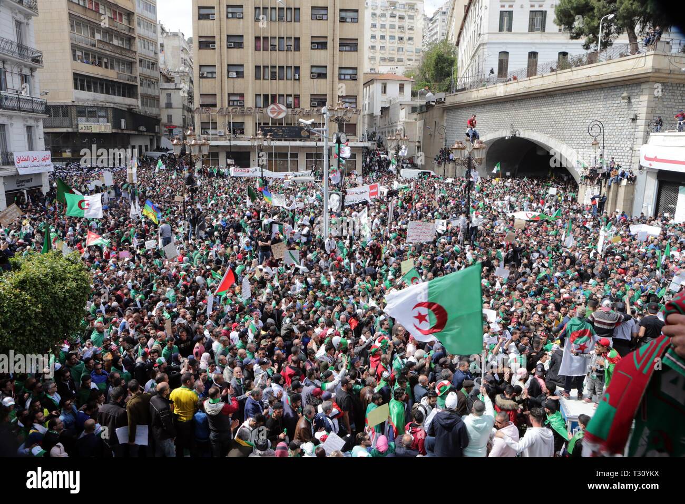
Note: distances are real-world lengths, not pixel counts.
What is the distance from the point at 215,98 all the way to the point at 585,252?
45.0m

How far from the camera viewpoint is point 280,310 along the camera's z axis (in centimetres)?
1116

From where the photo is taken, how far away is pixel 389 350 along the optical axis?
838 cm

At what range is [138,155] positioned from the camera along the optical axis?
5712 cm

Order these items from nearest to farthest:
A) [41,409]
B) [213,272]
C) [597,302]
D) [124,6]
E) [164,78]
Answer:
[41,409] → [597,302] → [213,272] → [124,6] → [164,78]

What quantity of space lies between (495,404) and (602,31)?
111 feet

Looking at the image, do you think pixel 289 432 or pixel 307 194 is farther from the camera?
pixel 307 194

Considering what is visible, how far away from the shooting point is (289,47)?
5259cm

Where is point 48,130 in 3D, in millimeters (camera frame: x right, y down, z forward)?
(-26515, -10943, 47625)

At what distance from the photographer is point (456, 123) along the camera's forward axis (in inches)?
1885

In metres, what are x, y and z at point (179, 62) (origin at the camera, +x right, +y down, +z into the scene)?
(-23.93, -27.80, 77.56)

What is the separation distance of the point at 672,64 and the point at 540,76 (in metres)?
9.99

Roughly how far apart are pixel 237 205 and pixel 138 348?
16029mm

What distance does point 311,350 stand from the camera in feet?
27.5

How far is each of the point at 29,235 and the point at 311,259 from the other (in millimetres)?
9206

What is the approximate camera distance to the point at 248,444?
18.3ft

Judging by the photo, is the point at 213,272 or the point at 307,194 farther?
the point at 307,194

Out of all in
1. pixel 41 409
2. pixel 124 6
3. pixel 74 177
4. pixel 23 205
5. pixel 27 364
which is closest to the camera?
pixel 41 409

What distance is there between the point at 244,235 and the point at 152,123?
166 ft

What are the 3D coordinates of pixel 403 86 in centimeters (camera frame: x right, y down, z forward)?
(833, -2240, 7169)

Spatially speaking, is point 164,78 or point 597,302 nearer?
point 597,302

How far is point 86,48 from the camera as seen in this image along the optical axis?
46.9 m

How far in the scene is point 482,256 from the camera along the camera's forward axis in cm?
1545
